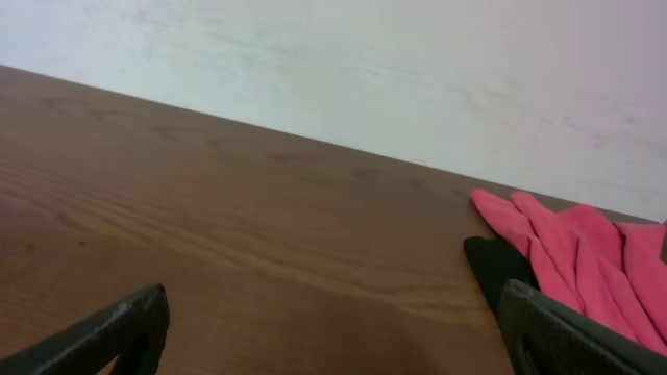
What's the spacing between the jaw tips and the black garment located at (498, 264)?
approx. 36.3 centimeters
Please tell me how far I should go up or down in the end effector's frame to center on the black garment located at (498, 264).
down 17.6 centimeters
